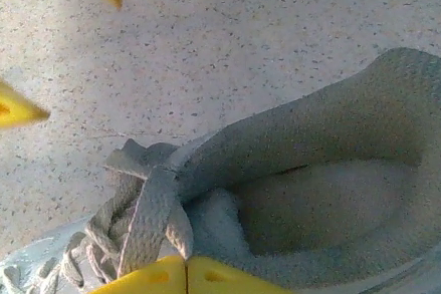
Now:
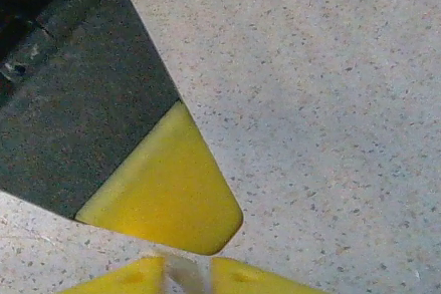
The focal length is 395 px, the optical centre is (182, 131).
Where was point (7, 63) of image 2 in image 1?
moved
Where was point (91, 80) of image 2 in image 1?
moved
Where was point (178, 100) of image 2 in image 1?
moved
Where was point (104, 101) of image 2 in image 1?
moved
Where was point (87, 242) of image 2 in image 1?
[160, 131]
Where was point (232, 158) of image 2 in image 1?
[292, 33]
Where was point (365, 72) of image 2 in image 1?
out of view
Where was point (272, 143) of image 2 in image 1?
[334, 12]
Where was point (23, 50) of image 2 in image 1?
moved
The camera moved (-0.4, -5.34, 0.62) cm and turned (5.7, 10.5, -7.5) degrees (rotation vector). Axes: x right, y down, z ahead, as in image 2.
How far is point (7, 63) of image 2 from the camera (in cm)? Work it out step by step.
Same point in image 1: it moved, so can't triangulate
Depth ≈ 9.6 cm
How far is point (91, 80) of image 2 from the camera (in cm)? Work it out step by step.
Same point in image 1: it moved, so can't triangulate
Depth ≈ 8.7 cm
